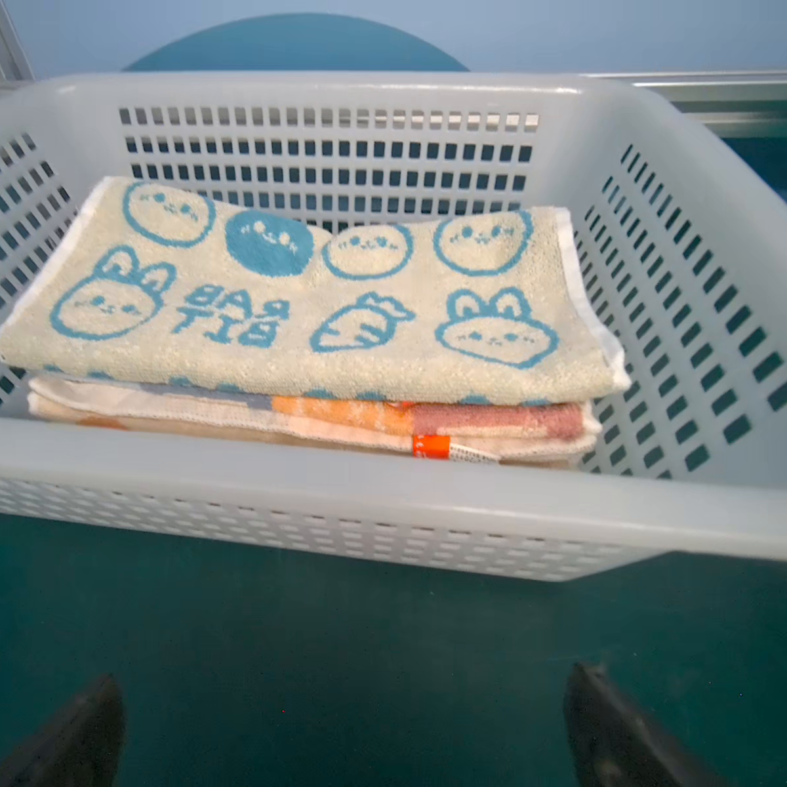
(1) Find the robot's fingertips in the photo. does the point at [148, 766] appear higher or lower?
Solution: Lower
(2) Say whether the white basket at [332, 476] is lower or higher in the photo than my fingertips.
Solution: Higher
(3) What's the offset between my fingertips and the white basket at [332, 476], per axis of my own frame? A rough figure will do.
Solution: 0 cm left; 3 cm up; 2 cm forward
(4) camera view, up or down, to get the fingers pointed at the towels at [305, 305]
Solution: Up
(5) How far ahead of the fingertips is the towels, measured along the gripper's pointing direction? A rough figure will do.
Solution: 14 cm
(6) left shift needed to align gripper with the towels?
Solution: Yes
